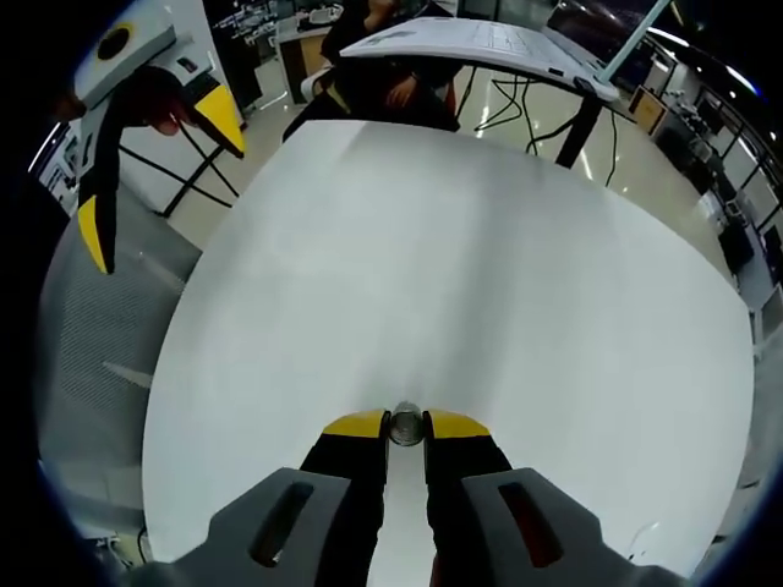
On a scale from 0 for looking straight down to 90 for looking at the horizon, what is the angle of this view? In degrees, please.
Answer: 23 deg.
